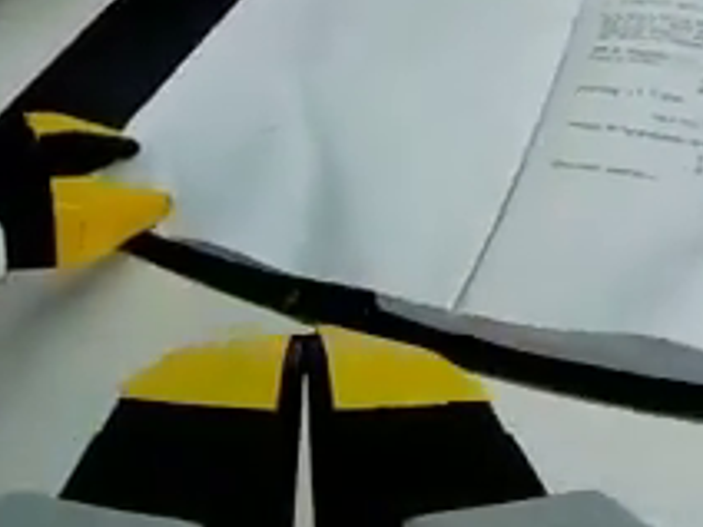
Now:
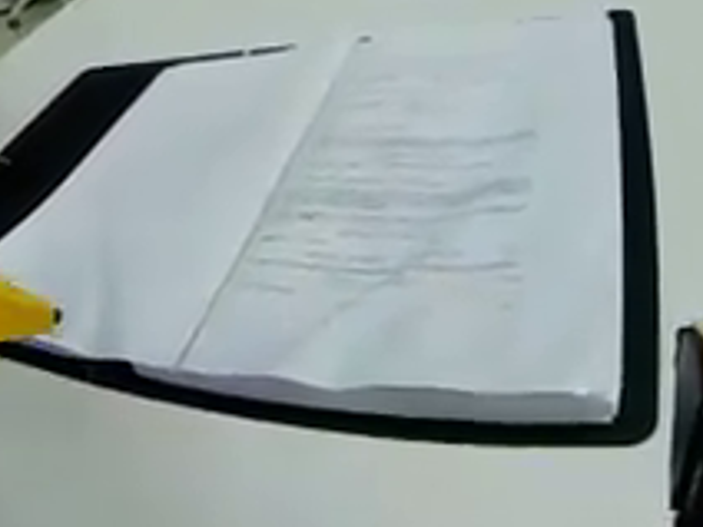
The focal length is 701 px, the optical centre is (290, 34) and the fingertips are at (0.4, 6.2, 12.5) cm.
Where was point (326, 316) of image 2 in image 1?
out of view
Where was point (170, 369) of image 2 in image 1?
[449, 310]
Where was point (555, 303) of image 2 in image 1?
out of view
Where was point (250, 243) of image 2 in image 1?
[557, 97]
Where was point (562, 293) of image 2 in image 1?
out of view
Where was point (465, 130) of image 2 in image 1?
out of view
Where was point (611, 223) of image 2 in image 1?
out of view
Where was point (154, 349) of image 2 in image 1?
[417, 276]
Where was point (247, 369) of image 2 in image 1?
[595, 322]
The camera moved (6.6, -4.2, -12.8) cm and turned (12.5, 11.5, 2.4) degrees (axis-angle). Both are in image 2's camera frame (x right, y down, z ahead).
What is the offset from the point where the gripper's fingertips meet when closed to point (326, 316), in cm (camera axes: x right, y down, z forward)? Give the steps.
In image 1: out of view, so can't triangulate
Depth ≈ 28.7 cm
Right of the camera ≈ 1.6 cm
Down from the camera ≈ 12.3 cm
Offset = (right, down, depth) - fingertips = (1.6, 12.3, 28.7) - (0.4, 6.2, 12.5) = (1.2, 6.1, 16.2) cm
Between the fingers? no
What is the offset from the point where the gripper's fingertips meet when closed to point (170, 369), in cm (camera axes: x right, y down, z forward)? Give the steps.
In image 1: (449, 310)
Lens distortion: too large to triangulate
Depth ≈ 28.5 cm
Right of the camera ≈ -5.4 cm
Down from the camera ≈ 15.0 cm
Offset = (right, down, depth) - fingertips = (-5.4, 15.0, 28.5) - (0.4, 6.2, 12.5) = (-5.8, 8.8, 16.0) cm
Between the fingers? no
